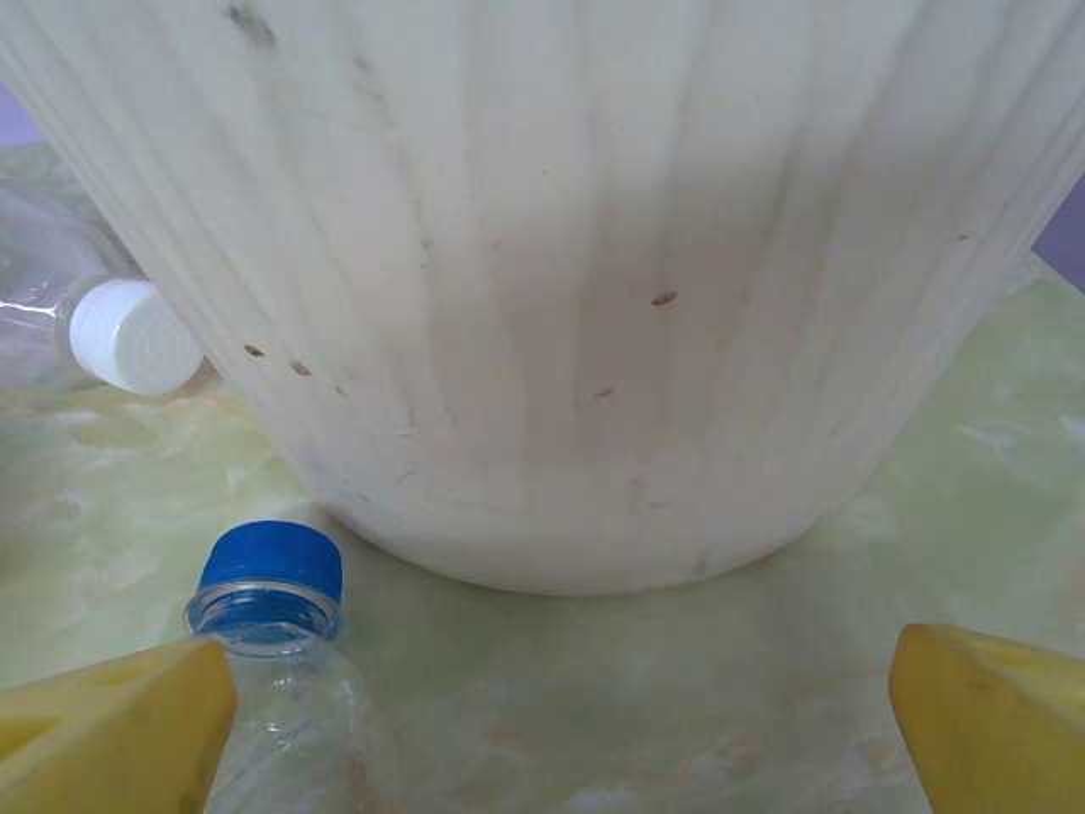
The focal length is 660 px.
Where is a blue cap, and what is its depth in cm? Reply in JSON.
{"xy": [265, 550], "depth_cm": 14.4}
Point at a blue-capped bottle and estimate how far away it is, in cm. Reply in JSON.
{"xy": [268, 592], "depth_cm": 14.0}
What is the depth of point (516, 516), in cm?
13.1
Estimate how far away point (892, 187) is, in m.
0.076
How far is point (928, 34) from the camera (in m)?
0.062
